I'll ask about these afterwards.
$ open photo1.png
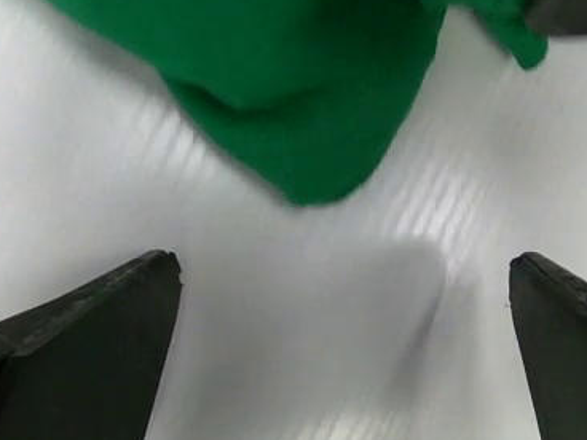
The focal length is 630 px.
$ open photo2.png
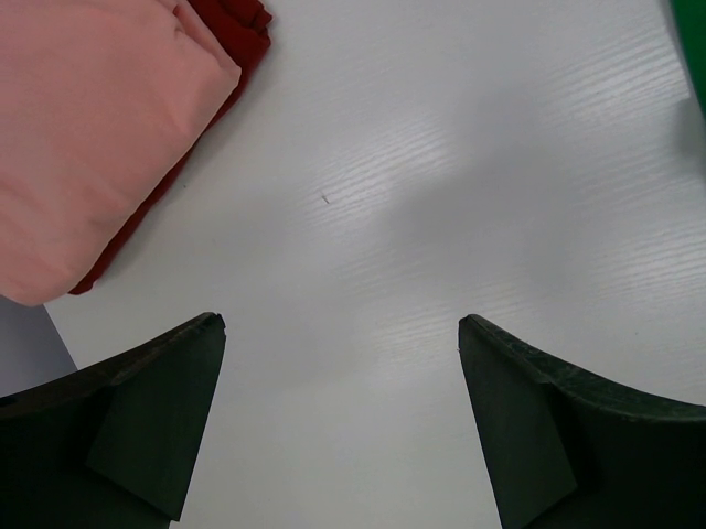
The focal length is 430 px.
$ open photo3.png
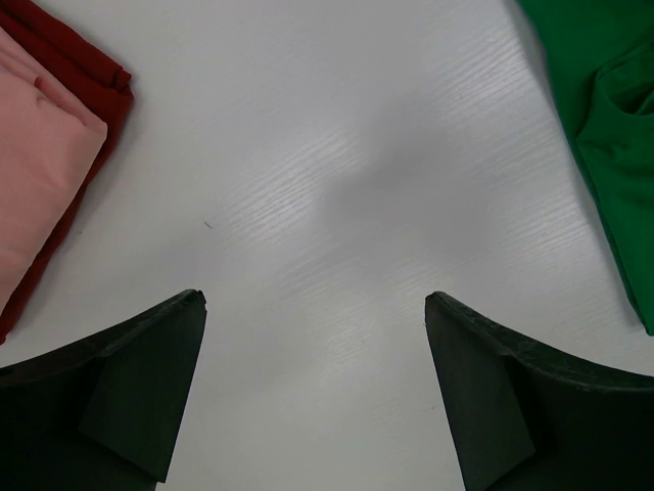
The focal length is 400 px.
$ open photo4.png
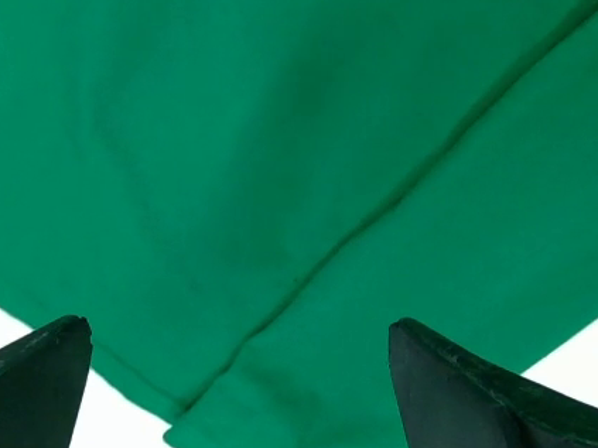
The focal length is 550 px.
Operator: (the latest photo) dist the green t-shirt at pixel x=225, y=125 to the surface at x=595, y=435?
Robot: roughly 7.0in
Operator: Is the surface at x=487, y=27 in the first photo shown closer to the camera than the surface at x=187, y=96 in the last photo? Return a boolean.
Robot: true
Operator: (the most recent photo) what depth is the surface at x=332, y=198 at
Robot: roughly 8.8in
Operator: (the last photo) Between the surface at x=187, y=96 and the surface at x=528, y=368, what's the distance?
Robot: roughly 7.1in
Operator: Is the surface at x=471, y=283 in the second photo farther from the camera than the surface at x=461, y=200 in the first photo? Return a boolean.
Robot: true
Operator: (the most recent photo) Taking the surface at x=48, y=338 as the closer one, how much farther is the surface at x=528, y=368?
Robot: roughly 4.7in
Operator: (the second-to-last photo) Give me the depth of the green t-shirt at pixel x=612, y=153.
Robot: roughly 9.9in
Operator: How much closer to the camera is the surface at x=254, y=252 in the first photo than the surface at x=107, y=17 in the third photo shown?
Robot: 4.7in
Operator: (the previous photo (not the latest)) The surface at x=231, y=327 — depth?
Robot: roughly 12.7in
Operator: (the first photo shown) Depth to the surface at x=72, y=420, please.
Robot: roughly 4.2in
